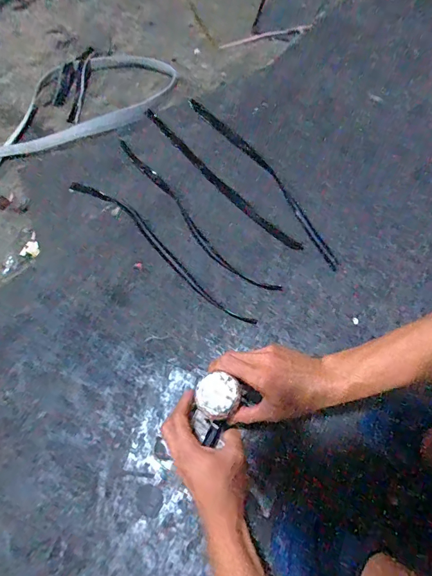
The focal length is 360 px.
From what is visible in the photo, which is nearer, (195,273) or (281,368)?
(281,368)

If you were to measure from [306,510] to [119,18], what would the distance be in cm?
119.4

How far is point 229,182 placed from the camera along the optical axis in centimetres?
70.1

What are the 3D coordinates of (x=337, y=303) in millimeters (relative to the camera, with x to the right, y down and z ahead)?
(206, 27, 606)

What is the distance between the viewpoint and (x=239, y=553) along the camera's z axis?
0.347 m

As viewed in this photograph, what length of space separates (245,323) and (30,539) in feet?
1.380

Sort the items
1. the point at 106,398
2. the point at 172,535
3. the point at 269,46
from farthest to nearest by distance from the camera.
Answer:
the point at 269,46 → the point at 106,398 → the point at 172,535

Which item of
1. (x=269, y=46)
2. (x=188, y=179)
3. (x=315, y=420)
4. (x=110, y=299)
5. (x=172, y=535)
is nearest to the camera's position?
(x=315, y=420)

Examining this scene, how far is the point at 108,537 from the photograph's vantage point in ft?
1.524

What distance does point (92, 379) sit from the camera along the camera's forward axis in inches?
22.25

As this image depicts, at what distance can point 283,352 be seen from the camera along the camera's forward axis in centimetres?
43.9

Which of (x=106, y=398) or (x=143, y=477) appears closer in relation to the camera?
(x=143, y=477)

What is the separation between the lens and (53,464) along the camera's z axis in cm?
51.2

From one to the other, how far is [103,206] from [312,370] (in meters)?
0.508

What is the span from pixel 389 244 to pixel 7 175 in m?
0.788

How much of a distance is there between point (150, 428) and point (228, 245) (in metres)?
0.335

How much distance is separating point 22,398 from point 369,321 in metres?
0.566

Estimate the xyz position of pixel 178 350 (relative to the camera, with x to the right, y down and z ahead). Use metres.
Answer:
(-0.062, 0.102, 0.585)

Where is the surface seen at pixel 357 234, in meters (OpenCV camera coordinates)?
(0.257, -0.097, 0.648)

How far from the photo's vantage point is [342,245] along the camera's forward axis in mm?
647

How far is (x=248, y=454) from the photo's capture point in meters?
0.415

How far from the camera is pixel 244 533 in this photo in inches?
14.22

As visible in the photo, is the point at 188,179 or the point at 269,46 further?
the point at 269,46
